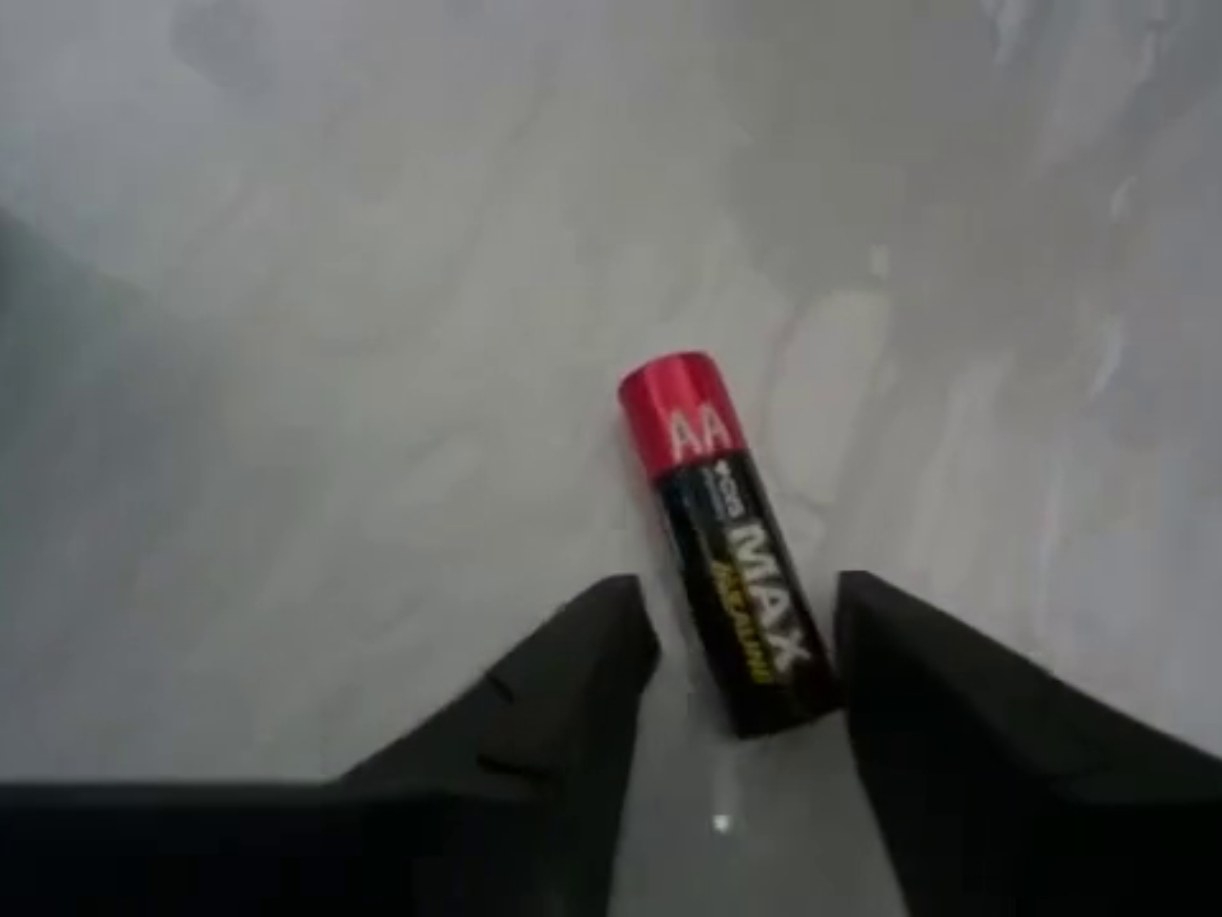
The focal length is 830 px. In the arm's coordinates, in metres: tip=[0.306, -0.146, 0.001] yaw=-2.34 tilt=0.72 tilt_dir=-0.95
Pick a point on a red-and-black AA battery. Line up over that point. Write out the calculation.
Red-and-black AA battery: pixel (744, 597)
Where the gripper would land: (728, 609)
Gap right in the image ~ 0.000 m
Gap up in the image ~ 0.000 m
Image right, in the arm's axes = (cos(yaw), sin(yaw)) = (cos(-2.34), sin(-2.34)) = (-0.696, -0.718)
Image up, in the arm's axes = (-sin(yaw), cos(yaw)) = (0.718, -0.696)
Move = gap right * image right + gap up * image up = 0.000 * (-0.696, -0.718) + 0.000 * (0.718, -0.696) = (0.000, 0.000) m
Target = tip + move = (0.306, -0.146) + (0.000, 0.000) = (0.306, -0.146) m
Distance to move = sqrt(0.000**2 + 0.000**2) = 0.000 m
Lined up before moving (within 0.02 m)? 0.000 < 0.02, so yes
